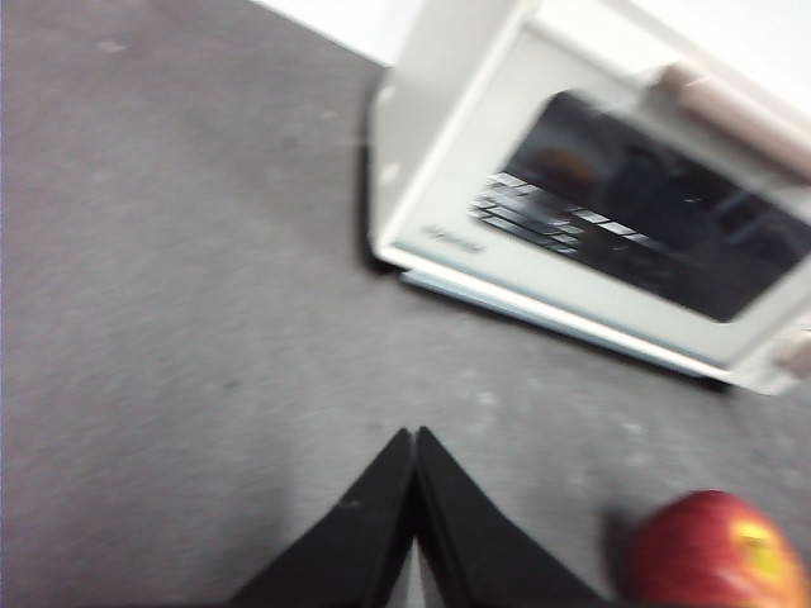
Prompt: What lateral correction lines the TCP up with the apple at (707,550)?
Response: About 13.2 centimeters to the right.

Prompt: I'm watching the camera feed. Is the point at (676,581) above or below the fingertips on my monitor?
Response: In the picture, the point at (676,581) is below the fingertips.

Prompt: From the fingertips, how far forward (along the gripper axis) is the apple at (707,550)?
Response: The apple at (707,550) is 10.3 centimeters ahead.

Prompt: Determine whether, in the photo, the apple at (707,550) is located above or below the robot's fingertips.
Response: In the photo, the apple at (707,550) is below the robot's fingertips.

